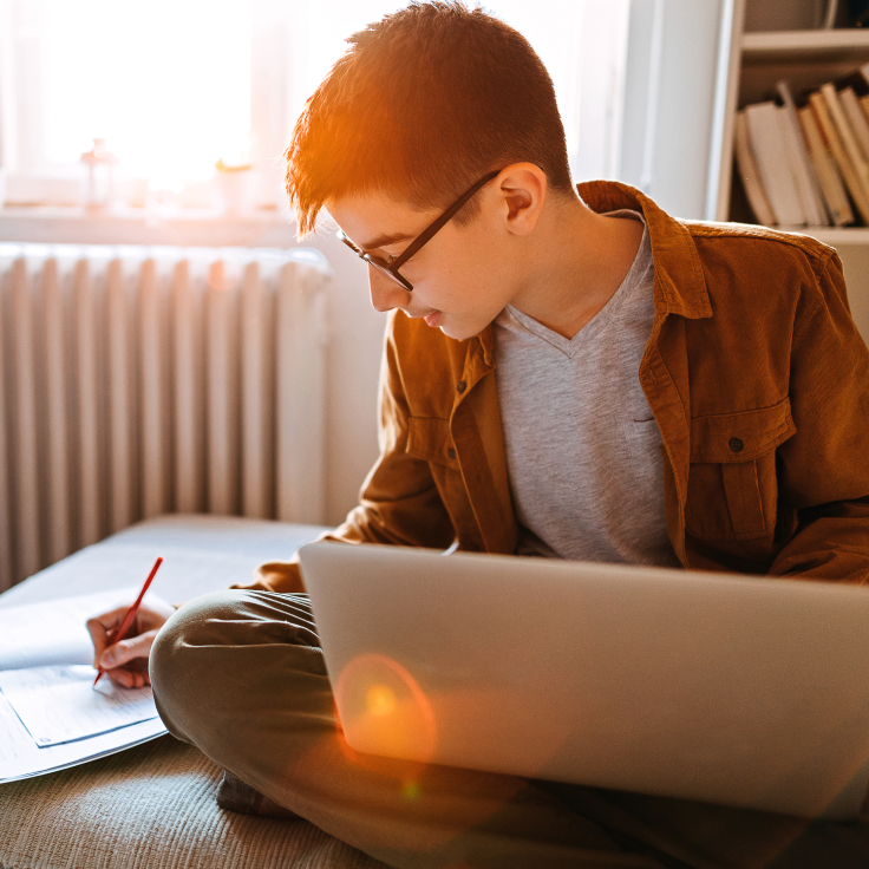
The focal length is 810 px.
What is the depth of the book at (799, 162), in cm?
133.6
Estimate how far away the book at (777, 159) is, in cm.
134.6
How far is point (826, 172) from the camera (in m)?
1.33
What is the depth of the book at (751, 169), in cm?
137.3
